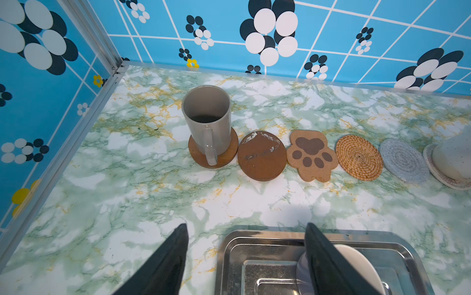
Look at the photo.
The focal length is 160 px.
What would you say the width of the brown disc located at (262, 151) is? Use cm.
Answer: Close to 10.6 cm.
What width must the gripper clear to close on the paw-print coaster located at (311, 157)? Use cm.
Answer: roughly 11.4 cm
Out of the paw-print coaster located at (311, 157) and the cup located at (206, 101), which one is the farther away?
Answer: The paw-print coaster sits farther back.
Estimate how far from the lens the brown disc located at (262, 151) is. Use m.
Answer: Its depth is about 0.366 m.
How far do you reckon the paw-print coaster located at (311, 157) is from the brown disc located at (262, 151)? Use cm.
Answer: Roughly 11.2 cm in a straight line.
